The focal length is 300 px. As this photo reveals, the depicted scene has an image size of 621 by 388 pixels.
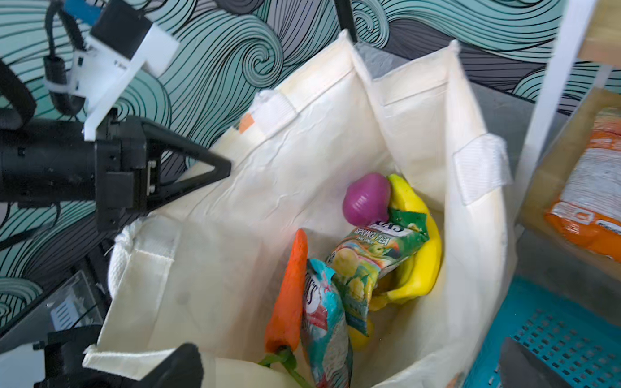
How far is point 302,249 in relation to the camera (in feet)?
1.218

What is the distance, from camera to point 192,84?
0.640m

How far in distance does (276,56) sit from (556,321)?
697 millimetres

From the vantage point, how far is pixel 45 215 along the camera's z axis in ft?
1.937

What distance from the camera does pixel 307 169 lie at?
347mm

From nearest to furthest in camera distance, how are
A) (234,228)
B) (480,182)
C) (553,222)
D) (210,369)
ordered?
(480,182) < (210,369) < (553,222) < (234,228)

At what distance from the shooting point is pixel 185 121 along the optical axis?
665 mm

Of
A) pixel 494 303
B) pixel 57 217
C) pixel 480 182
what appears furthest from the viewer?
pixel 57 217

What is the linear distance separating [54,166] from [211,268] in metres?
0.139

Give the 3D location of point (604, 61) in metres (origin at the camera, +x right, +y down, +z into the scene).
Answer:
(0.154, -0.065, 0.139)

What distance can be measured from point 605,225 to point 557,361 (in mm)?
169

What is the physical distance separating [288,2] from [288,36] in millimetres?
66

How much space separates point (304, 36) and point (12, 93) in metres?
0.647

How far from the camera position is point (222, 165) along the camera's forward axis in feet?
0.974

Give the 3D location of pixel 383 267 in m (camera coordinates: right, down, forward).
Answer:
(0.082, 0.075, 0.326)

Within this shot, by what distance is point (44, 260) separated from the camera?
0.623 m

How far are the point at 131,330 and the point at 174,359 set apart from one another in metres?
0.177

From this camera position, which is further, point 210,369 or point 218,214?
point 218,214

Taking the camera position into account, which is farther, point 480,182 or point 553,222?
point 553,222

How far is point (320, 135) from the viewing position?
0.326m

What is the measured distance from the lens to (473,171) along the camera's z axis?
19.1cm

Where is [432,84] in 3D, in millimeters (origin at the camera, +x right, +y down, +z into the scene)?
(103, -86, 240)

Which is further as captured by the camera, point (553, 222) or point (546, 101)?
point (553, 222)
